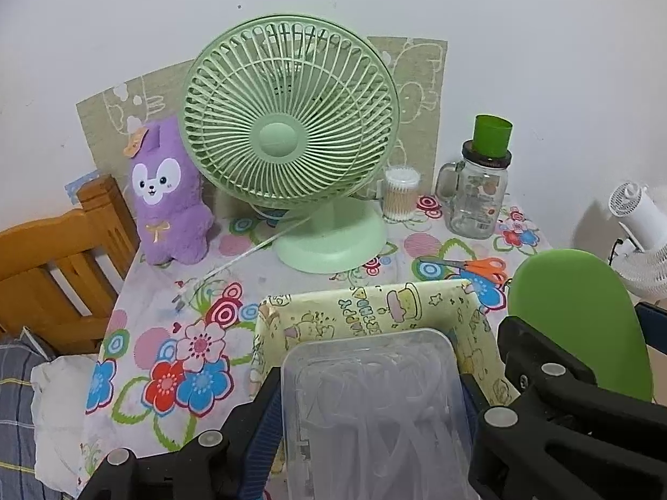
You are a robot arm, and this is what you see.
1. Knock the purple plush toy into the green cup: which way does the green cup go on camera, right or left?
Right
2. Does nudging the purple plush toy toward the left edge of the picture mean closing in on the green cup sideways?
No
3. For a person facing the camera, which one is on their left, the cotton swab jar or the green desk fan?
The cotton swab jar
4. Which half of the picture (right or left) would you mask so that the part of the green case seen at (x=581, y=323) stays visible?
Left
5. If a grasp were aimed at the exact centre of this view, on which side of the gripper would the green case seen at (x=581, y=323) be, right or left?
Right
6. Splitting the image with a vertical line between the green desk fan and the cotton swab jar, is the green desk fan in the left or right part?
Left
